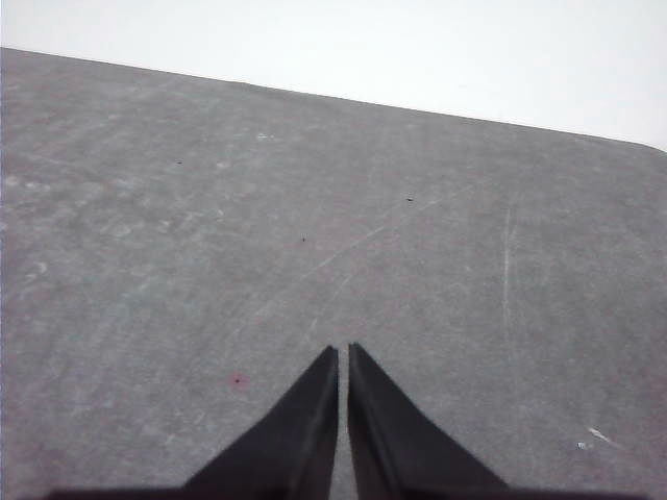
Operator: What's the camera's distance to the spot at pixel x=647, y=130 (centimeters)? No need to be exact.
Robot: Somewhere near 67 cm.
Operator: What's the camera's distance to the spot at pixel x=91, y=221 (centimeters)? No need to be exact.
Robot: Somewhere near 36 cm.
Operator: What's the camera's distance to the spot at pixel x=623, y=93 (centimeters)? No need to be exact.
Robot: Somewhere near 65 cm.
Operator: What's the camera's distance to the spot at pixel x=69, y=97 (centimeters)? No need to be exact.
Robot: Somewhere near 57 cm.
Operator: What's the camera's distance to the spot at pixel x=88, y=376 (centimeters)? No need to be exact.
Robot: Somewhere near 24 cm.
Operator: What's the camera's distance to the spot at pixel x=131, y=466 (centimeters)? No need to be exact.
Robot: Somewhere near 21 cm.
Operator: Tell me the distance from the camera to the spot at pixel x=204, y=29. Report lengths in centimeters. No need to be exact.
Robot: Looks like 67 cm.
